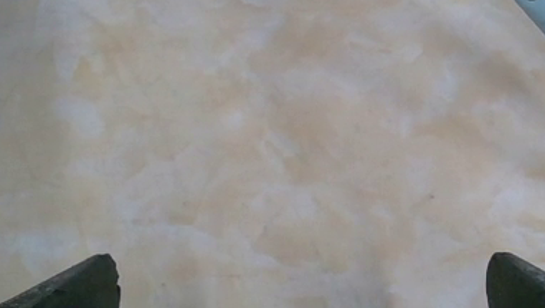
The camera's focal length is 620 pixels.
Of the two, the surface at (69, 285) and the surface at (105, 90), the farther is the surface at (105, 90).
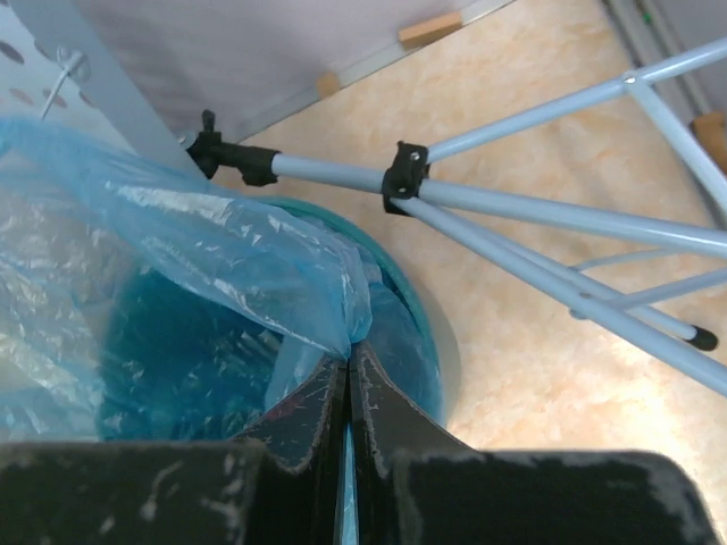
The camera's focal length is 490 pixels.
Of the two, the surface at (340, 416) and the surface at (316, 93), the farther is the surface at (316, 93).
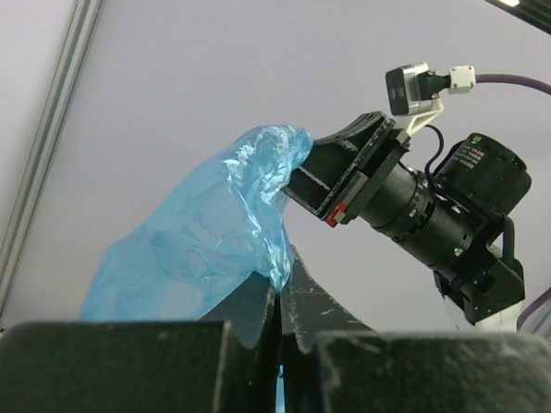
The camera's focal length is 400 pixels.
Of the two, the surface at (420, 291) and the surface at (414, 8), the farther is the surface at (420, 291).
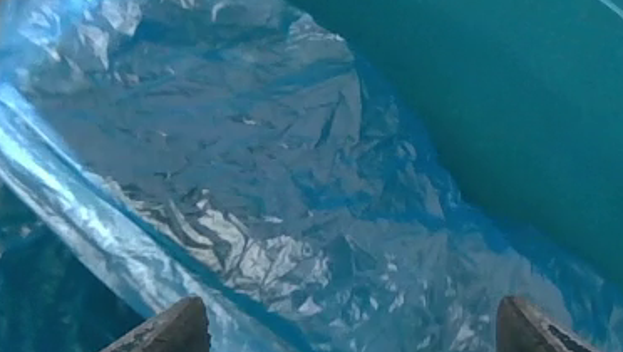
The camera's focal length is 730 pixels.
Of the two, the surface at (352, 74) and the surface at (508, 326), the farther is the surface at (352, 74).
